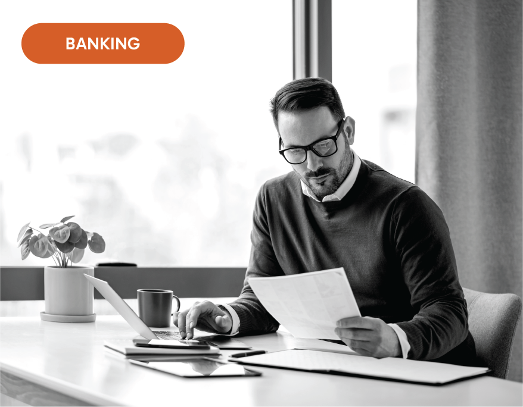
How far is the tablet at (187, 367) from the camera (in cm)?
289.6
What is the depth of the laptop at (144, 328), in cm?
317.5
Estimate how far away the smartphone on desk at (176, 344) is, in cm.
302.7
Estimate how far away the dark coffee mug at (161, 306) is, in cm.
345.3
